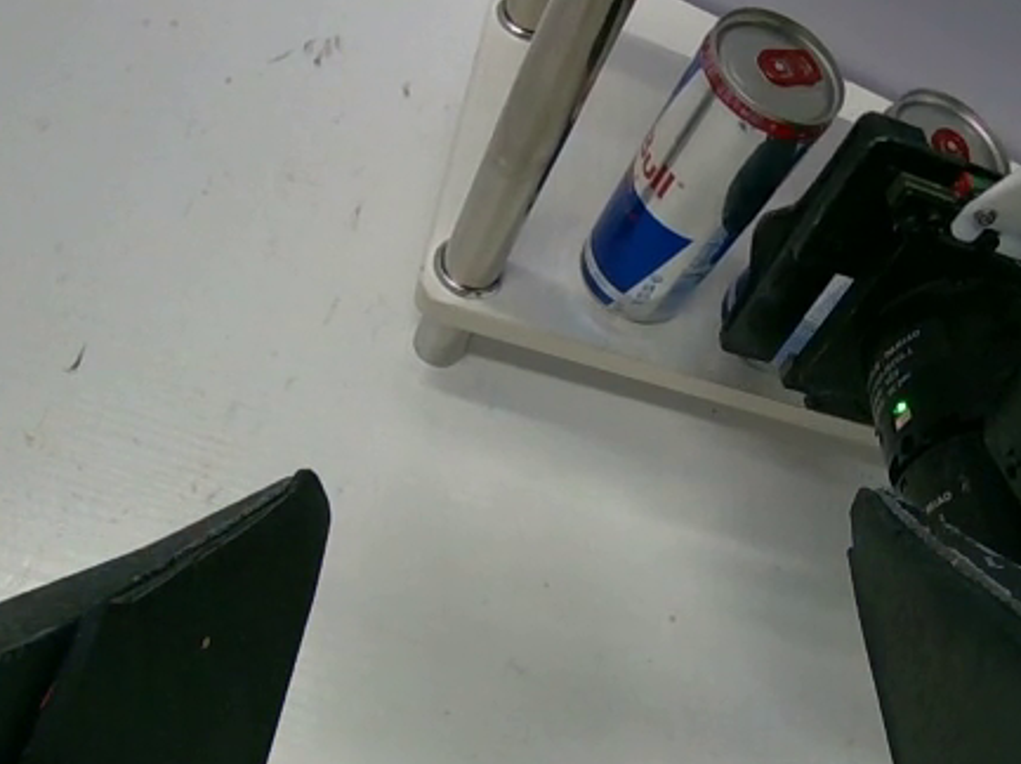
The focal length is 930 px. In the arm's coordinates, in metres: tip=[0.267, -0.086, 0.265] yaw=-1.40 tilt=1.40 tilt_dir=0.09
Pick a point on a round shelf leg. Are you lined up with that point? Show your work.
Round shelf leg: at (567, 34)
Where the gripper would land, going straight down: (346, 732)
Error right in the picture ≈ 0.007 m
Error up in the picture ≈ 0.161 m
Picture right, in the arm's axes = (cos(yaw), sin(yaw)) = (cos(-1.40), sin(-1.40)) = (0.170, -0.985)
Picture up, in the arm's axes = (-sin(yaw), cos(yaw)) = (0.985, 0.170)
Move = error right × picture right + error up × picture up = 0.007 × (0.170, -0.985) + 0.161 × (0.985, 0.170) = (0.160, 0.020) m
Target = tip + move = (0.267, -0.086) + (0.160, 0.020) = (0.427, -0.066) m
Length of the move = √(0.160² + 0.020²) = 0.161 m
Lined up (within 0.02 m)? 0.161 ≥ 0.02, so no
